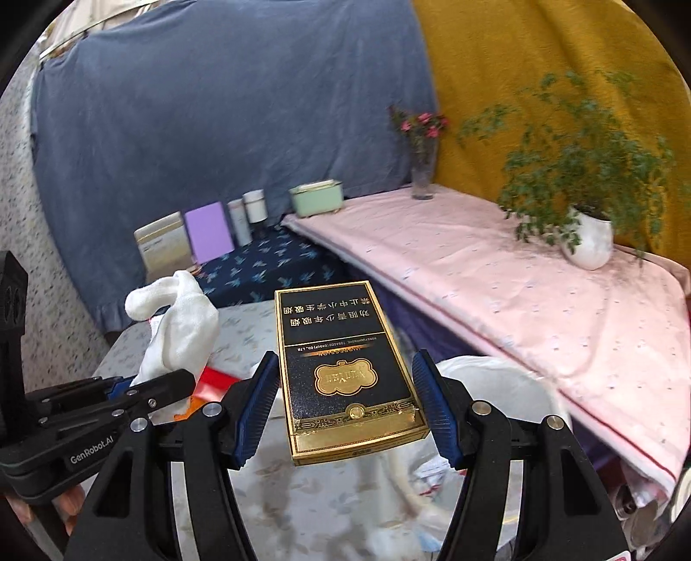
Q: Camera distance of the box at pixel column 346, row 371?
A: 10.9 cm
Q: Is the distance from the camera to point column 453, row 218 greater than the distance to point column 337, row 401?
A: yes
